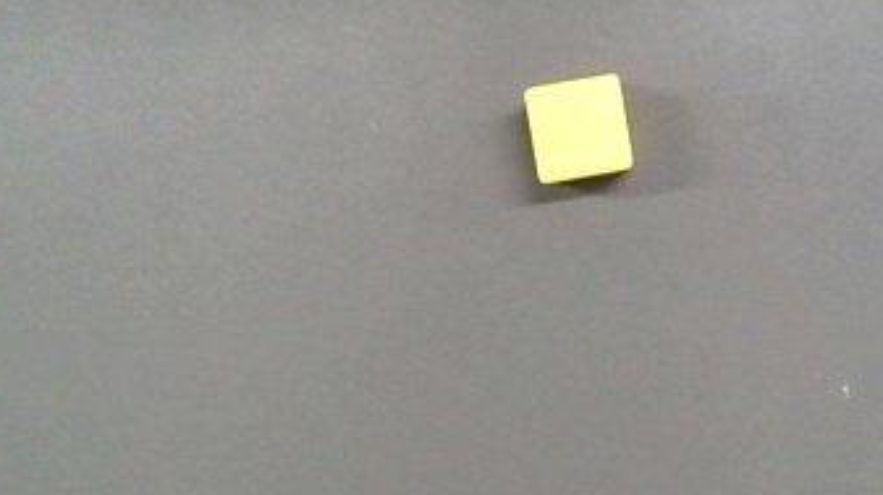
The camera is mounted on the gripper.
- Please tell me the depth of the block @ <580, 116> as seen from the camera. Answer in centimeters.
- 51.9 cm
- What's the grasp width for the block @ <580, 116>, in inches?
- 2.0 in
